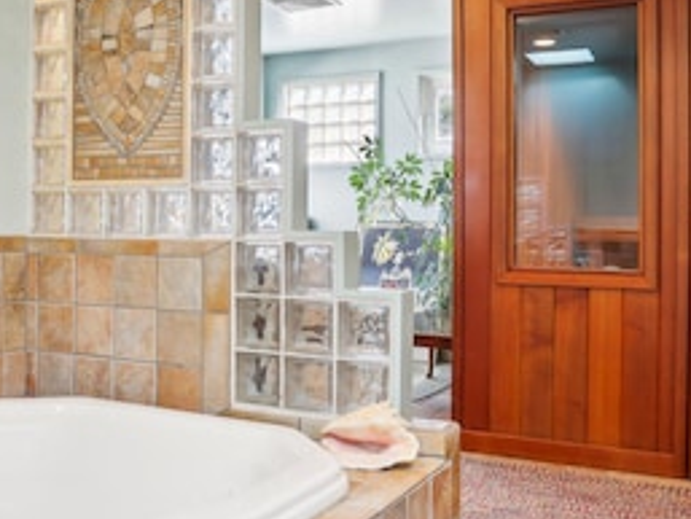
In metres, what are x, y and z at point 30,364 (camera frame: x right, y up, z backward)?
(-1.01, -0.33, -2.61)

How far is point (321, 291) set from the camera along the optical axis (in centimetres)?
235

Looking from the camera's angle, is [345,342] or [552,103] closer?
[345,342]

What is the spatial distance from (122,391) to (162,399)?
145mm

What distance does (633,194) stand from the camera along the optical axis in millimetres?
3423

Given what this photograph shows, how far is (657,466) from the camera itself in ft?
11.0

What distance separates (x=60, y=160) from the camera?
260 centimetres

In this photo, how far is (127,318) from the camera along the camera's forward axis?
2498mm

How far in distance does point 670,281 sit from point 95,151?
2.16m

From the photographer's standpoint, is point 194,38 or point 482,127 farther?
point 482,127

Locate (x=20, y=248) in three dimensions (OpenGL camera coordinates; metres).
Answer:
(-1.04, 0.03, -2.59)

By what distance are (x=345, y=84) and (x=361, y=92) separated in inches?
6.0

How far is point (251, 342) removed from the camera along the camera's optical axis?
2407 millimetres

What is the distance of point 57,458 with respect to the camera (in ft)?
7.00

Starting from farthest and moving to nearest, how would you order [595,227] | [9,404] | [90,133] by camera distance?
[595,227] > [90,133] > [9,404]

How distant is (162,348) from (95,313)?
0.26 m

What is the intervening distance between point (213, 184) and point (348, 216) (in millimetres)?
4119

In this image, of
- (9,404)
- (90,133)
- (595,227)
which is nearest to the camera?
(9,404)

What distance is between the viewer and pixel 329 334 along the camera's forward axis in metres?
2.33

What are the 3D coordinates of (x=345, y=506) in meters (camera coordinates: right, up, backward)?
(-0.01, -0.46, -1.61)

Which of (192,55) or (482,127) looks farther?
(482,127)

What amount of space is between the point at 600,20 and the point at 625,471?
1751 millimetres

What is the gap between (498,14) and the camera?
356cm
